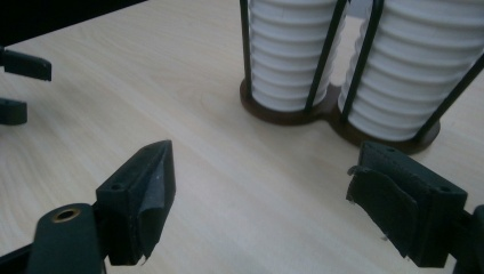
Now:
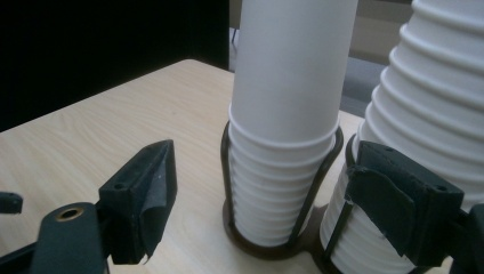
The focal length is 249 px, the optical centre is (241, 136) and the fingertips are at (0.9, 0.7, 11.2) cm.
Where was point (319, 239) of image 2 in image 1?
[336, 107]
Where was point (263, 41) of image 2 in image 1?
out of view
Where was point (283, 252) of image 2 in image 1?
[300, 118]
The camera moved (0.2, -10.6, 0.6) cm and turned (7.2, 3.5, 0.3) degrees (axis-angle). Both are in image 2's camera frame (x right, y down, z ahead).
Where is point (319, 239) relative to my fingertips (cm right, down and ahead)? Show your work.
Same point in image 1: (336, 107)
Lens distortion: small
Without the rotation = (336, 107) rotated by (-7.2, -3.5, -0.3) degrees = (318, 138)
Parallax in y = 138 - 239 = -101 px
Pixels from centre = 138 - 136 = 2 px
Depth = (focal length * move down - pixels from centre * move ahead) / parallax = (249 * (-10.6) - 2 * 0.6) / (-101) = (-2639.4 - 1.2) / (-101) = -2640.6 / (-101) = 26.1 cm
Right of the camera = (x - centre x) * depth / focal length = (319 - 241) * 26.1 / 249 = 8.2 cm
Down from the camera = (y - centre y) * depth / focal length = (239 - 136) * 26.1 / 249 = 10.8 cm
From the fingertips = (right, down, depth) - fingertips = (8.2, 10.8, 26.1) - (0.9, 0.7, 11.2) = (7.3, 10.1, 14.9) cm
Between the fingers? no
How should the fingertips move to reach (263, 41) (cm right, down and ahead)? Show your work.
Same point in image 1: out of view, so can't triangulate
Depth: about 14.4 cm
Right of the camera = (x - centre x) * depth / focal length = (263 - 241) * 14.4 / 249 = 1.3 cm
Down from the camera = (y - centre y) * depth / focal length = (41 - 136) * 14.4 / 249 = -5.5 cm
From the fingertips = (right, down, depth) - fingertips = (1.3, -5.5, 14.4) - (0.9, 0.7, 11.2) = (0.4, -6.2, 3.2) cm
Between the fingers? no
